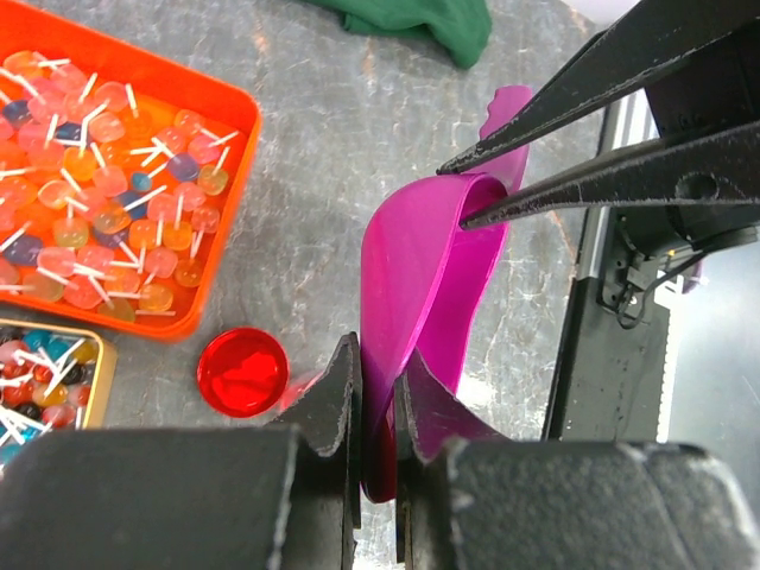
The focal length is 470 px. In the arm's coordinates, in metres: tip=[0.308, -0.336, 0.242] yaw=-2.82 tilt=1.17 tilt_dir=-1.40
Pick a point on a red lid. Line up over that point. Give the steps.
Red lid: at (244, 362)
Where the gripper would land: (381, 344)
Offset right in the image ~ -0.037 m
Offset up in the image ~ 0.015 m (measured in the arm's xy plane; from this camera angle, the point appears below the landing spot)
Image right, in the arm's axes = (cos(yaw), sin(yaw)) = (cos(-2.82), sin(-2.82)) = (-0.949, -0.316)
Image up, in the arm's axes = (-sin(yaw), cos(yaw)) = (0.316, -0.949)
Move = offset right * image right + offset up * image up = -0.037 * (-0.949, -0.316) + 0.015 * (0.316, -0.949) = (0.040, -0.003) m
Goal = tip + move = (0.308, -0.336) + (0.040, -0.003) = (0.348, -0.339) m
Distance to move = sqrt(0.040**2 + (-0.003)**2) = 0.040 m
Lined up before the move (within 0.02 m)? 0.040 >= 0.02, so no
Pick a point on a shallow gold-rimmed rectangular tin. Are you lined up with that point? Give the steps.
Shallow gold-rimmed rectangular tin: at (107, 353)
Where the gripper would land: (381, 344)
Offset right in the image ~ -0.121 m
Offset up in the image ~ 0.016 m
Image right, in the arm's axes = (cos(yaw), sin(yaw)) = (cos(-2.82), sin(-2.82)) = (-0.949, -0.316)
Image up, in the arm's axes = (-sin(yaw), cos(yaw)) = (0.316, -0.949)
Move = offset right * image right + offset up * image up = -0.121 * (-0.949, -0.316) + 0.016 * (0.316, -0.949) = (0.120, 0.023) m
Goal = tip + move = (0.308, -0.336) + (0.120, 0.023) = (0.428, -0.313) m
Distance to move = sqrt(0.120**2 + 0.023**2) = 0.122 m
Lined up (within 0.02 m)? 0.122 >= 0.02, so no
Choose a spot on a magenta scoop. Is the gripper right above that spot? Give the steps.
Magenta scoop: at (425, 267)
Where the gripper would land: (381, 344)
Offset right in the image ~ 0.002 m
Offset up in the image ~ 0.016 m
Image right, in the arm's axes = (cos(yaw), sin(yaw)) = (cos(-2.82), sin(-2.82)) = (-0.949, -0.316)
Image up, in the arm's axes = (-sin(yaw), cos(yaw)) = (0.316, -0.949)
Move = offset right * image right + offset up * image up = 0.002 * (-0.949, -0.316) + 0.016 * (0.316, -0.949) = (0.003, -0.016) m
Goal = tip + move = (0.308, -0.336) + (0.003, -0.016) = (0.311, -0.352) m
Distance to move = sqrt(0.003**2 + (-0.016)**2) = 0.016 m
Lined up (within 0.02 m)? 0.016 < 0.02, so yes
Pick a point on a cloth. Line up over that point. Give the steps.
Cloth: at (457, 24)
Where the gripper would land: (381, 344)
Offset right in the image ~ 0.142 m
Offset up in the image ~ 0.350 m
Image right, in the arm's axes = (cos(yaw), sin(yaw)) = (cos(-2.82), sin(-2.82)) = (-0.949, -0.316)
Image up, in the arm's axes = (-sin(yaw), cos(yaw)) = (0.316, -0.949)
Move = offset right * image right + offset up * image up = 0.142 * (-0.949, -0.316) + 0.350 * (0.316, -0.949) = (-0.024, -0.377) m
Goal = tip + move = (0.308, -0.336) + (-0.024, -0.377) = (0.284, -0.713) m
Distance to move = sqrt((-0.024)**2 + (-0.377)**2) = 0.378 m
Lined up before the move (within 0.02 m)? 0.378 >= 0.02, so no
